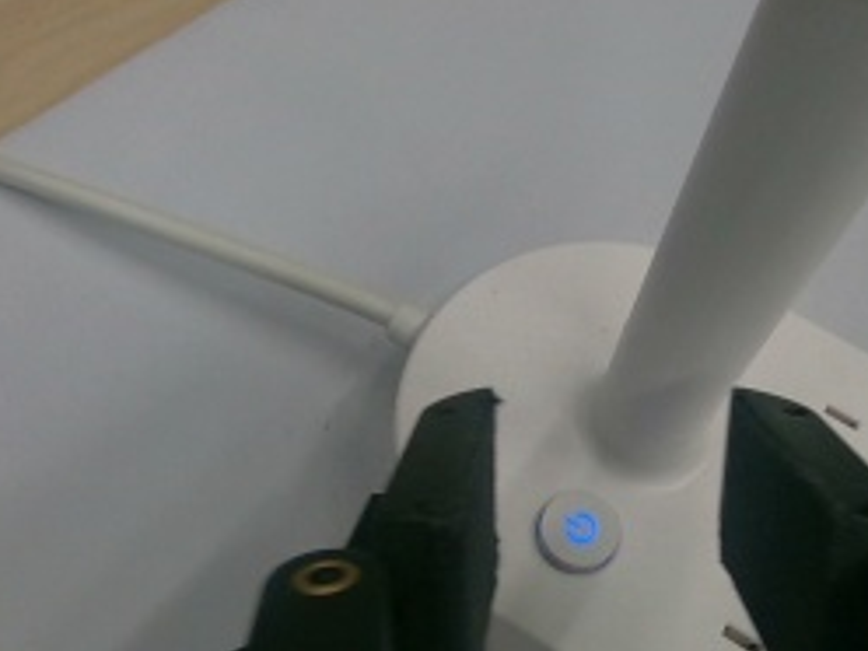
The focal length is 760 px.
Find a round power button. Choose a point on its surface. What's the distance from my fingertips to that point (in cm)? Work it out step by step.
Where the fingertips would meet: pixel (607, 453), depth ≈ 11.4 cm
Round power button: pixel (575, 519), depth ≈ 14.4 cm
Forward = object depth − fingertip depth = 14.4 − 11.4 = 3.0 cm
Right of the fingertips ≈ -0.3 cm
Down from the fingertips ≈ 1.5 cm
Straight-line distance = √(forward² + right² + down²) = √(3.0² + (-0.3)² + 1.5²) = 3.4 cm
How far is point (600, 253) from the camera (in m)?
0.179
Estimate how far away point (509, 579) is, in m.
0.139
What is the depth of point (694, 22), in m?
0.281
